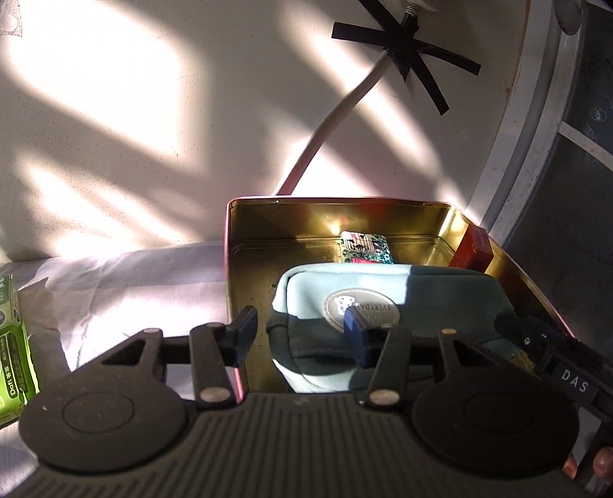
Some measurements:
The gold tin at (245, 276) lies at roughly 29.1 cm from the camera.
The range from the camera to the teal pouch at (383, 307) is 17.2 cm.
From the lens, the spot at pixel (434, 317) is about 17.8 cm away.
In the real scene, the spot at pixel (359, 329) and the gold tin at (245, 276) are separated by 19.6 cm, point to point.
The distance from the spot at pixel (383, 362) to the teal pouch at (383, 307) is 10.1 cm.
In the depth comparison of the spot at pixel (359, 329) and the spot at pixel (312, 127), the closer one is the spot at pixel (359, 329).
